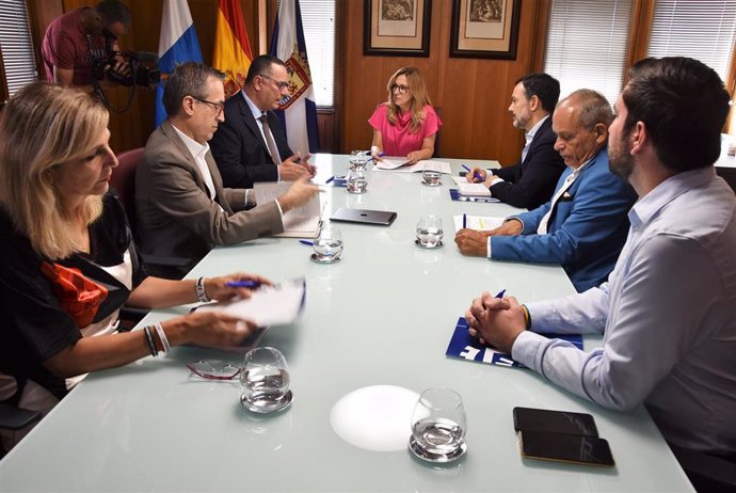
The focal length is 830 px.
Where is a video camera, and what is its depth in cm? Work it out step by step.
Pixel: (133, 59)
Edges: (96, 58), (160, 75)
Size in the image = √((160 − 96)² + (75 − 58)²) = 66 px
Real size ≈ 30.8 cm
Distance = focal length × real size ÷ size in the image = 830 × 30.8 ÷ 66 = 387.3 cm
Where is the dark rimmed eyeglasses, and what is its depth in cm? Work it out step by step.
Pixel: (214, 369)
Edges: (187, 367), (241, 370)
Size in the image = √((241 − 187)² + (370 − 367)²) = 54 px
Real size ≈ 10.1 cm
Distance = focal length × real size ÷ size in the image = 830 × 10.1 ÷ 54 = 155.2 cm
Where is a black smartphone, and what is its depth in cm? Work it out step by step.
Pixel: (565, 448)
Edges: (518, 441), (612, 455)
Size in the image = √((612 − 518)² + (455 − 441)²) = 95 px
Real size ≈ 15.4 cm
Distance = focal length × real size ÷ size in the image = 830 × 15.4 ÷ 95 = 134.5 cm
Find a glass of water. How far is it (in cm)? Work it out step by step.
Pixel: (438, 425)
Edges: (437, 461), (441, 388)
Size in the image = √((441 − 437)² + (461 − 388)²) = 73 px
Real size ≈ 11.8 cm
Distance = focal length × real size ÷ size in the image = 830 × 11.8 ÷ 73 = 134.2 cm
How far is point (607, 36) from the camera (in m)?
4.758
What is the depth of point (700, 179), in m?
1.534
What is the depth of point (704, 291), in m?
1.407
